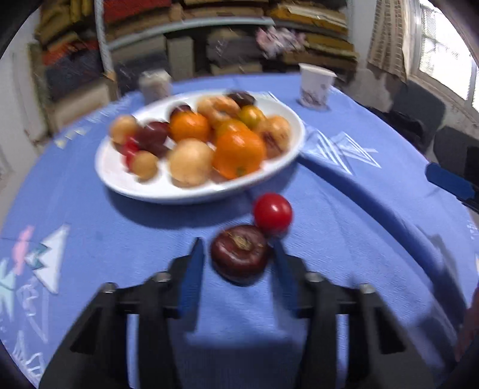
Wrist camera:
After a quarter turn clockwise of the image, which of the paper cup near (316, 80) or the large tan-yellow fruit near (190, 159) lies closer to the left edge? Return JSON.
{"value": "the large tan-yellow fruit"}
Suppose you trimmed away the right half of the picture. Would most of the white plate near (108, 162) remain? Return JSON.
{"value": "yes"}
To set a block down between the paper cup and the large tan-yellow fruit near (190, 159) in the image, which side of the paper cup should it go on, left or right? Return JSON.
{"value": "left"}
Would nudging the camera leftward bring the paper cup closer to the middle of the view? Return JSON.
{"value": "no"}
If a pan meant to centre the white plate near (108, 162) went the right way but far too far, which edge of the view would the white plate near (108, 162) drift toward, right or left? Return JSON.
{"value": "right"}
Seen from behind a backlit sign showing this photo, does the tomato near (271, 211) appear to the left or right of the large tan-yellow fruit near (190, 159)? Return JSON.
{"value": "left"}
